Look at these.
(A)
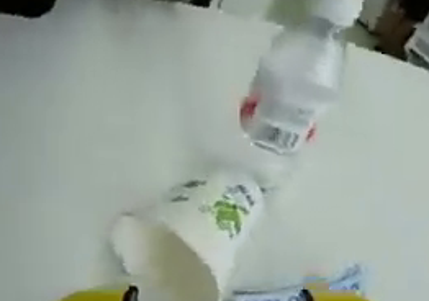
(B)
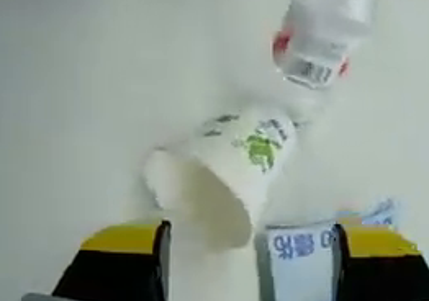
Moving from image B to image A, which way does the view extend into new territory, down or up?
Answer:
Up.
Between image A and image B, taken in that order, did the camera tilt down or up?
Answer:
Down.
